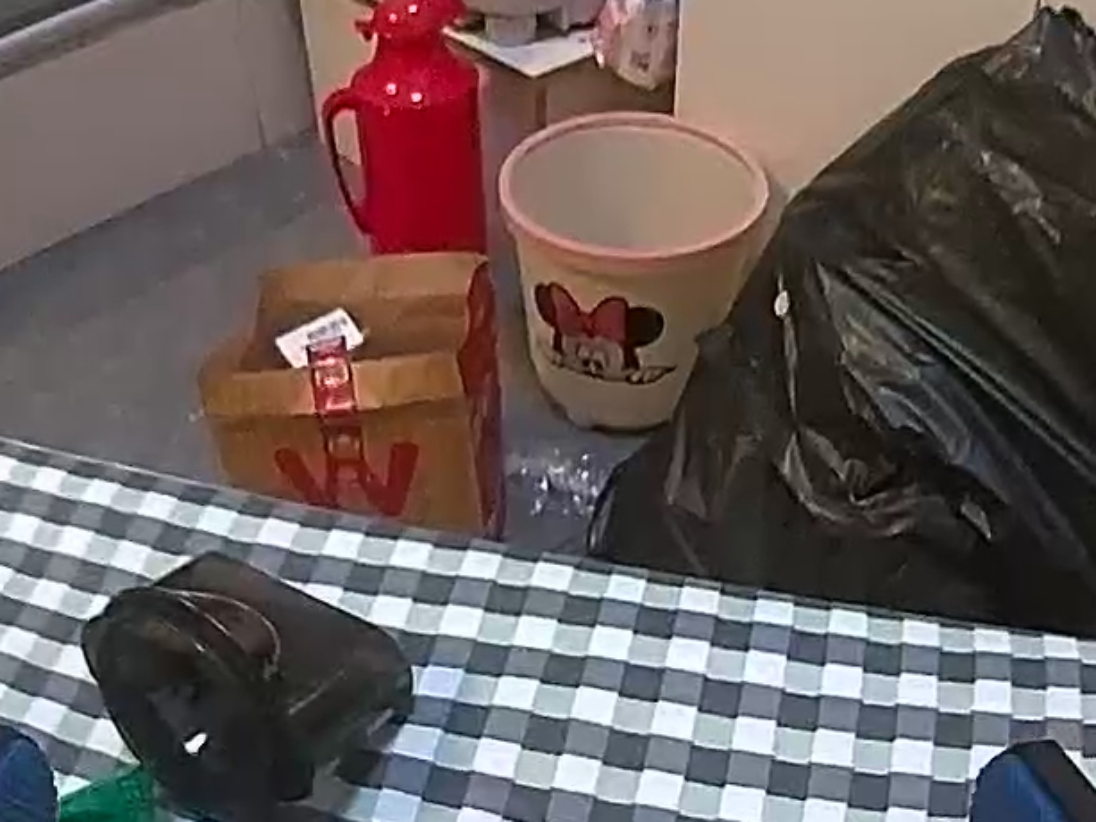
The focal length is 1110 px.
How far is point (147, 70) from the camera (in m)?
1.278
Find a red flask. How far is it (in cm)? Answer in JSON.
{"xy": [413, 125], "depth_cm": 97.6}
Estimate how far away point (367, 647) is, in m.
0.259
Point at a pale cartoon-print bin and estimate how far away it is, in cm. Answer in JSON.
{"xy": [637, 277], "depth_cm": 89.7}
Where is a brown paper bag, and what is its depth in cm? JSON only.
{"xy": [369, 385], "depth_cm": 76.9}
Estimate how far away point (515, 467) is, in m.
1.015
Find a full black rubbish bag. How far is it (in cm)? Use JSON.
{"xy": [968, 367], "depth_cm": 67.6}
